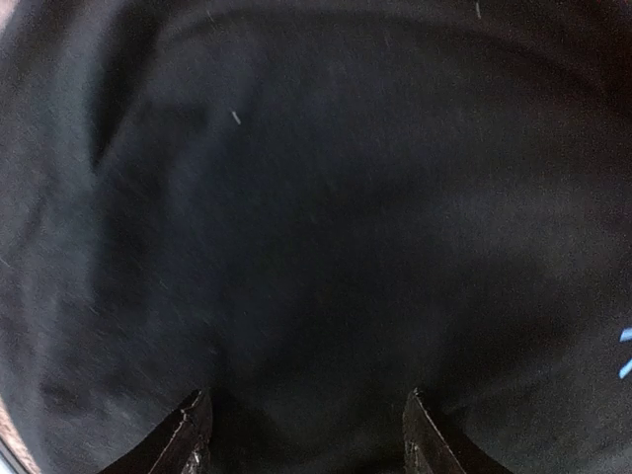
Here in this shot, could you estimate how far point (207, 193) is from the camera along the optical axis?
102 millimetres

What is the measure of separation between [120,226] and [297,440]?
0.093 m

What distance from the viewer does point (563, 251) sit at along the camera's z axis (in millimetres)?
88

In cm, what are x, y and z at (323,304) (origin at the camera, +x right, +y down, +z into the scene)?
(0.5, 1.9, 9.7)

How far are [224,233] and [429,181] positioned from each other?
63 millimetres

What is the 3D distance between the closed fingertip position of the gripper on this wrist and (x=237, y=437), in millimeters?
26

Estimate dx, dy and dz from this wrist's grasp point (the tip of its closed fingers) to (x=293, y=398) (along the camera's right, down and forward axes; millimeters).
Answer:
(-4, -3, 2)

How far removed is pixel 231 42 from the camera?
9.9 centimetres

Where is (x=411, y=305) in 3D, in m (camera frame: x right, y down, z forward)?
(0.031, 0.020, 0.095)

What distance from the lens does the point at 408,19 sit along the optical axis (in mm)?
90

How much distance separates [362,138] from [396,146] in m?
0.010

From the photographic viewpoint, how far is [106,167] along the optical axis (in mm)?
106

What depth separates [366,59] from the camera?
9.4 cm

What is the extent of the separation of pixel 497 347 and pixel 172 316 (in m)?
0.104

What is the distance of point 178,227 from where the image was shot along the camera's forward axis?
103mm

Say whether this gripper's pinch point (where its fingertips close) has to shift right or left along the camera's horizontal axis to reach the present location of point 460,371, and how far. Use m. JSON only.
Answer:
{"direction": "right", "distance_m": 0.047}

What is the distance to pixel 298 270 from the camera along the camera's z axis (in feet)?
0.322

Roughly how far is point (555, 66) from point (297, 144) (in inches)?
3.63

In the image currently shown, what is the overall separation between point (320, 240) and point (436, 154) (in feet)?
0.142

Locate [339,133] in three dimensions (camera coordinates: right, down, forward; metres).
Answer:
(0.010, -0.031, 0.097)

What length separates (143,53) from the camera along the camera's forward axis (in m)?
0.102

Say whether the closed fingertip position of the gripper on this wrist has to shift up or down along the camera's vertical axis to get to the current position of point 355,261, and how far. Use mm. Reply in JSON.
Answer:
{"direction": "up", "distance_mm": 45}
